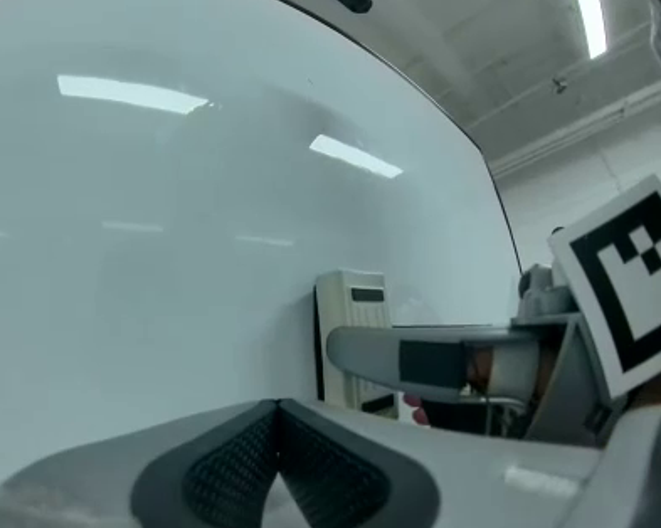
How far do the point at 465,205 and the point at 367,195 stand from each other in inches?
13.36

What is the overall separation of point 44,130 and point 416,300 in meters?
0.40

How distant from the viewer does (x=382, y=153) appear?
13.86 inches

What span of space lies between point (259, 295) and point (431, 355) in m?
0.12

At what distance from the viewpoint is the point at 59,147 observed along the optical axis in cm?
10.3

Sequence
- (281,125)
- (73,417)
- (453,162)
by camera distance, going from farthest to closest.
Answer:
(453,162)
(281,125)
(73,417)

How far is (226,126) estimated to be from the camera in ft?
0.65

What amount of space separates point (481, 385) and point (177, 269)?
0.18m

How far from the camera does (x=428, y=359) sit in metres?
0.12

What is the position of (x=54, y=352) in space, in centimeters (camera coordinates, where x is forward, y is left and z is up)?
(8.5, 15.1, -5.2)

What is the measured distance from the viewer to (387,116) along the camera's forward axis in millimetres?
409

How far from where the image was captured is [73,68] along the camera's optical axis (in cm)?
11.2

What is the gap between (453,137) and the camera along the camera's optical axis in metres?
0.66

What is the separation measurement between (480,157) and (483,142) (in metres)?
3.20

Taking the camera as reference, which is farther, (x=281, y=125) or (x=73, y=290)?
(x=281, y=125)

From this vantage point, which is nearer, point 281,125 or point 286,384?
point 286,384

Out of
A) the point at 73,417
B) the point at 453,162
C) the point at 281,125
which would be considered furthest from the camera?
the point at 453,162

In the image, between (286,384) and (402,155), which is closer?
(286,384)

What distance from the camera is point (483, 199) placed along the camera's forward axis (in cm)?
67.2

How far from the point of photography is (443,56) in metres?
2.41

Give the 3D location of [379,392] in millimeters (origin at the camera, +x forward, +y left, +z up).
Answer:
(166, -36, -87)

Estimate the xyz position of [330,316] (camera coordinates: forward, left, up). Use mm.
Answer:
(170, -1, -35)

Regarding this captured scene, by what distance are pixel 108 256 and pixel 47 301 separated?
1.85 inches
